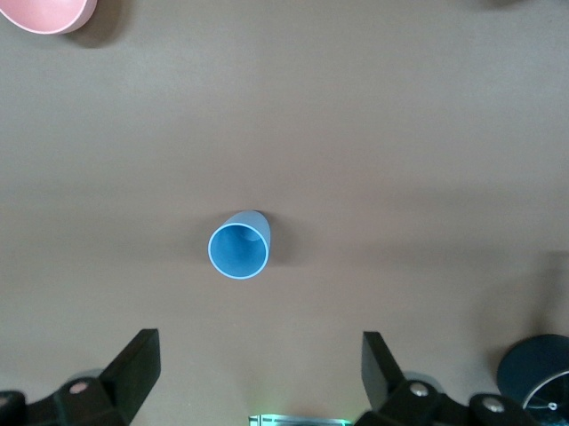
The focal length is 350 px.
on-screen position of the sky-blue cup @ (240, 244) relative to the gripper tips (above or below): above
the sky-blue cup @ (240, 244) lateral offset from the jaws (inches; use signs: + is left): 2.2
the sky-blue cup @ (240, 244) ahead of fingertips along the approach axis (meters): 0.361
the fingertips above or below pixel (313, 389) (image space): above
